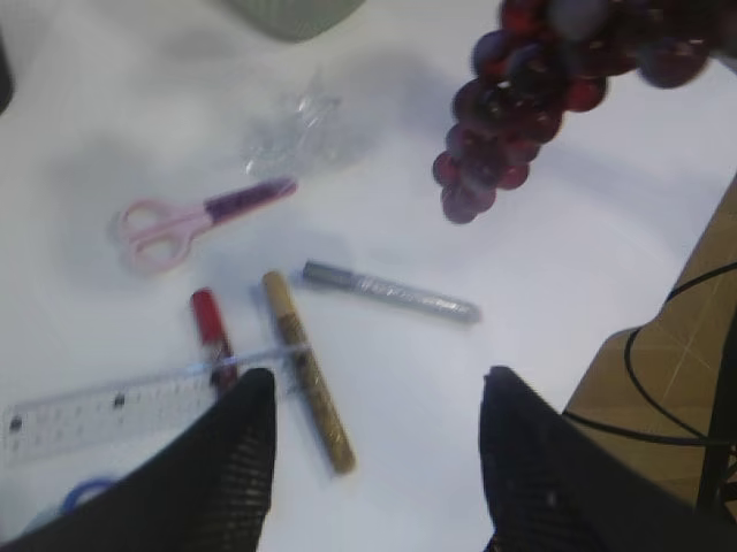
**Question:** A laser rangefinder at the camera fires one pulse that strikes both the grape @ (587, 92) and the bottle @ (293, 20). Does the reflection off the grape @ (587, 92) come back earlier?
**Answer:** yes

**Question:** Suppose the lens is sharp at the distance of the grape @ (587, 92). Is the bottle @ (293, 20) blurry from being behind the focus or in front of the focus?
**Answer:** behind the focus

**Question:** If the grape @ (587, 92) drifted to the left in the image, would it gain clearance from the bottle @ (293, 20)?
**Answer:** no

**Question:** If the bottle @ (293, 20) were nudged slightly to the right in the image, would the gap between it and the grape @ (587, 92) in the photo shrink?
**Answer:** yes

